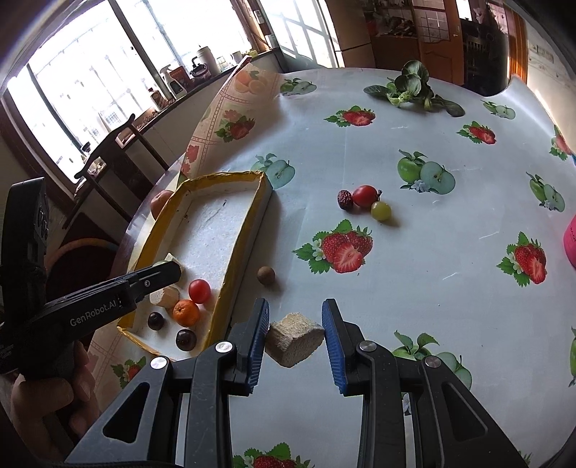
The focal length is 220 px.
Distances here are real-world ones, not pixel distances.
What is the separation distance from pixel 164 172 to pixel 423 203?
1305 millimetres

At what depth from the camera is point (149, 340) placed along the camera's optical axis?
0.262 m

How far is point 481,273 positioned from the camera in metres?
0.177

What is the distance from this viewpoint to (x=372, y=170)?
0.980ft

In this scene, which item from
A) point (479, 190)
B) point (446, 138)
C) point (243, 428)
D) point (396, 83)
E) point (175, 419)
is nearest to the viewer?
point (175, 419)

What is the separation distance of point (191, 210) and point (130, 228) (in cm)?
33.8

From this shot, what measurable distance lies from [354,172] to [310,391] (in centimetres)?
28.8

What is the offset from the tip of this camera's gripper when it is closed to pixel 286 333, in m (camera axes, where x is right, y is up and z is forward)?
(-0.005, -0.005, -0.028)

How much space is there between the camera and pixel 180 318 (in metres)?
0.237

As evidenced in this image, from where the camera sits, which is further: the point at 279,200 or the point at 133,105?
the point at 133,105

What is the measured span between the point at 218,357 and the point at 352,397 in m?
0.154

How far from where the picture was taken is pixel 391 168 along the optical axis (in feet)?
0.951

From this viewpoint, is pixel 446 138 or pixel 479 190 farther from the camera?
pixel 446 138

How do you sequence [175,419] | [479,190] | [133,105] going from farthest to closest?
1. [133,105]
2. [479,190]
3. [175,419]

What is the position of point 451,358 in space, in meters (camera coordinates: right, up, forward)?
(0.145, -0.102, 0.147)

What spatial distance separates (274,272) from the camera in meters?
0.251

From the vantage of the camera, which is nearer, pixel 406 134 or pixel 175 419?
pixel 175 419

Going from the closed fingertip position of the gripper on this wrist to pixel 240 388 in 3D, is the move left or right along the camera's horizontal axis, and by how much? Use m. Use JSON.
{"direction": "left", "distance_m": 0.020}

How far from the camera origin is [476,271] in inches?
7.11

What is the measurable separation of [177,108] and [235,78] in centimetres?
91.4

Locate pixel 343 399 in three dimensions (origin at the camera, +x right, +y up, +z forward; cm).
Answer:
(4.5, -13.7, 16.3)

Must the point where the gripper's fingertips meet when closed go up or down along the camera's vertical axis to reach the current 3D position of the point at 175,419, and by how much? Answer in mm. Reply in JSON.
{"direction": "down", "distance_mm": 23}

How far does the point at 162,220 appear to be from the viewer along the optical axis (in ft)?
1.118

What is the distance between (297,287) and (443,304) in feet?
0.528

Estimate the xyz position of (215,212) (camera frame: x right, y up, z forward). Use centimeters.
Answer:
(-13.5, 6.0, 36.2)

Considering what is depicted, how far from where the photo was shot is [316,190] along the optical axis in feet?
1.040

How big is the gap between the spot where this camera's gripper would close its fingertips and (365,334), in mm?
105
